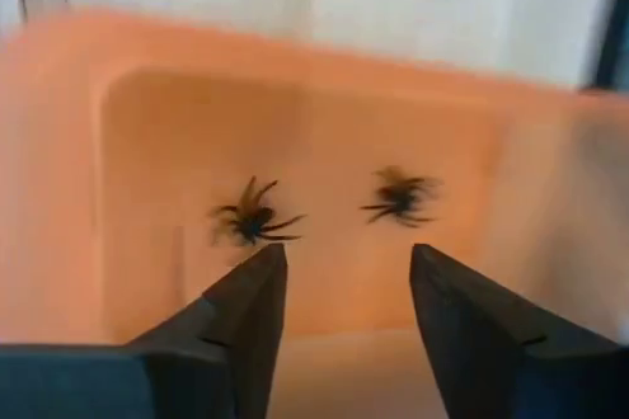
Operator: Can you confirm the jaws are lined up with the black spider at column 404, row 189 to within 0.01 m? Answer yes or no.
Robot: No.
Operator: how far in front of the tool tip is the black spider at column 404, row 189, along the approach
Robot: The black spider at column 404, row 189: 84 mm.
